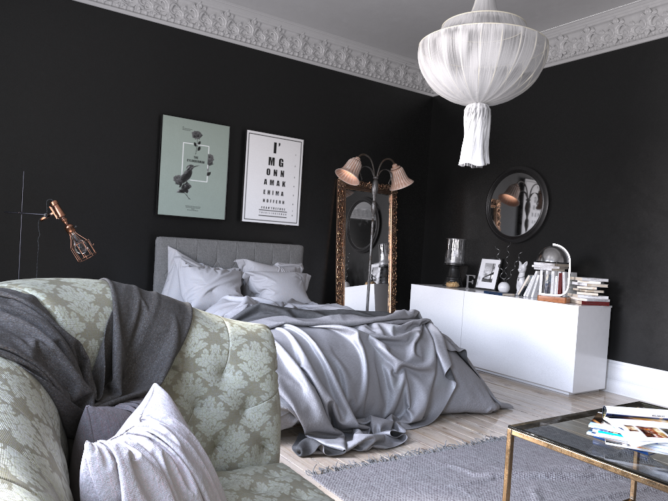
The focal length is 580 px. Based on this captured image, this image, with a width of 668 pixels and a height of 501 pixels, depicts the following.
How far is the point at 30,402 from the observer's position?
129 cm

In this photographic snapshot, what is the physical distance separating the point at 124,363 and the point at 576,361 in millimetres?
4781

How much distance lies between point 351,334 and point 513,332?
248 cm

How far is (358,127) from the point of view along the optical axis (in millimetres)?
7554

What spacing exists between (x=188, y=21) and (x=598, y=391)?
577 centimetres

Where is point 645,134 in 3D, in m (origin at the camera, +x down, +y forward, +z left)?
(-1.26, 5.71, -3.08)

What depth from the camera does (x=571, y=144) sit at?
251 inches

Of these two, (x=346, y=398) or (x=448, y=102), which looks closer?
(x=346, y=398)

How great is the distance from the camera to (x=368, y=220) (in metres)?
7.64

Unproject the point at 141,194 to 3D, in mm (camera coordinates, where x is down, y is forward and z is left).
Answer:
(-711, 6051, 2017)

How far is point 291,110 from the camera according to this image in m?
6.99

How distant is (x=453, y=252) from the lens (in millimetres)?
7429

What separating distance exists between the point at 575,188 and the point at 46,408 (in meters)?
6.05

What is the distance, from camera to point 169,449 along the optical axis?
4.37ft

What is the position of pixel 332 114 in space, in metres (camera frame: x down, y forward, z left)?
(-1.87, 7.32, 0.02)

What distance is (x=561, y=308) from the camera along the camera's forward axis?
5.68 m

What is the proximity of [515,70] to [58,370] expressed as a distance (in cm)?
285

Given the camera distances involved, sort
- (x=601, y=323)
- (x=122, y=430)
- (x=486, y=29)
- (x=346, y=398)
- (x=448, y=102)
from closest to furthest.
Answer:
(x=122, y=430) < (x=486, y=29) < (x=346, y=398) < (x=601, y=323) < (x=448, y=102)

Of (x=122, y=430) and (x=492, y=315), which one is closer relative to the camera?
(x=122, y=430)

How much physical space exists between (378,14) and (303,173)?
1.99m

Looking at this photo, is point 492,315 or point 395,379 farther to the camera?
point 492,315

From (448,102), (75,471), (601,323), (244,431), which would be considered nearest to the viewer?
(75,471)

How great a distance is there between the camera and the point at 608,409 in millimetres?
2418
